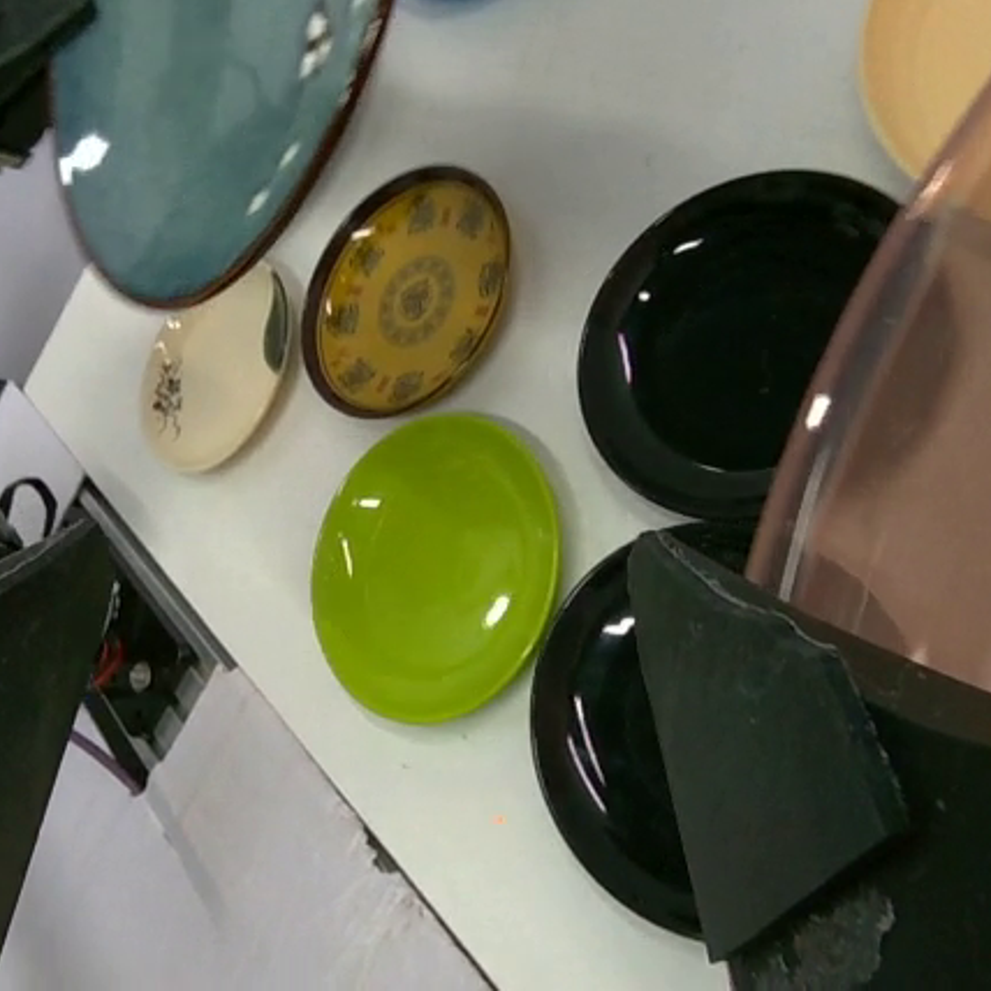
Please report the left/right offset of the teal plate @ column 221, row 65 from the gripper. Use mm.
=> Maybe 53 millimeters to the left.
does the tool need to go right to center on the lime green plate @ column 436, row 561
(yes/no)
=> Yes.
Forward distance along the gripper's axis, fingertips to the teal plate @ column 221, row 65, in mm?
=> Close to 191 millimeters.
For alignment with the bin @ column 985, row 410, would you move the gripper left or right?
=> Hmm, right.
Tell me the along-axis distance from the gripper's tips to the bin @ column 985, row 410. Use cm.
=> Roughly 13.2 centimeters.
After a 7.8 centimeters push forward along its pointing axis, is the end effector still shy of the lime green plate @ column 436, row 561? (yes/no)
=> Yes.
